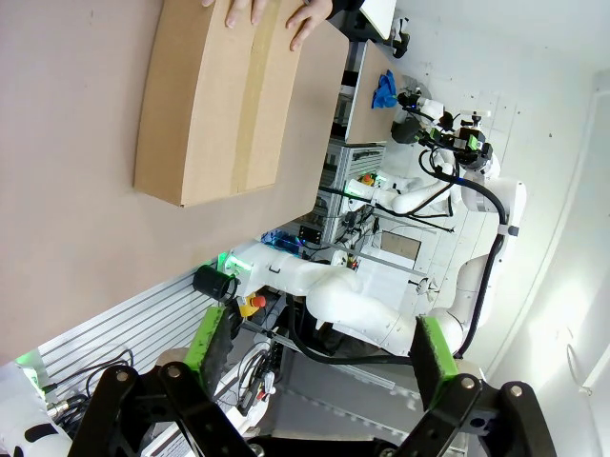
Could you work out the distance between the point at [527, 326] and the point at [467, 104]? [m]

2.19 meters.

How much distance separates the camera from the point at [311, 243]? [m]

2.10 meters.

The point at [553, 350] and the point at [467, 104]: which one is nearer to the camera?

The point at [553, 350].

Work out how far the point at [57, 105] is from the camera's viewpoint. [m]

0.31 meters.

